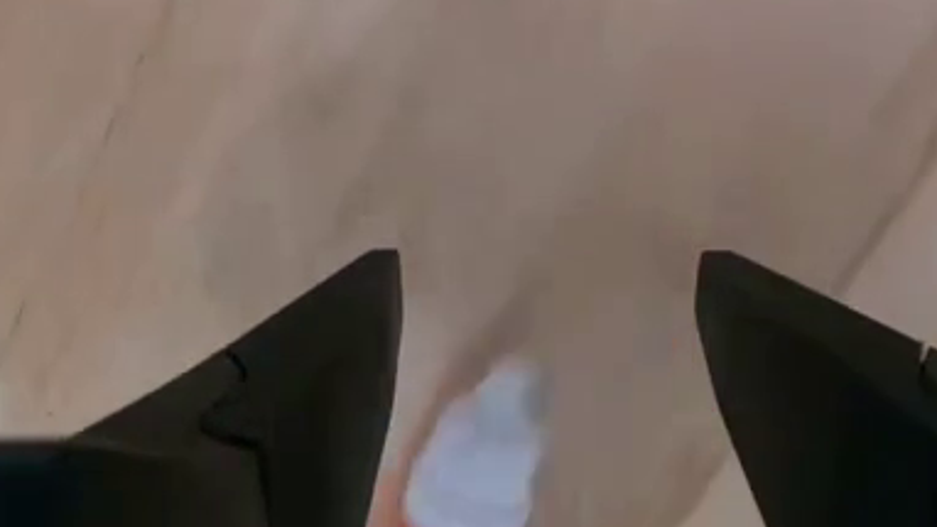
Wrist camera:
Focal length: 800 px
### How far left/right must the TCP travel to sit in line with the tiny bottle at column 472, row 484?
left by 1.2 centimetres

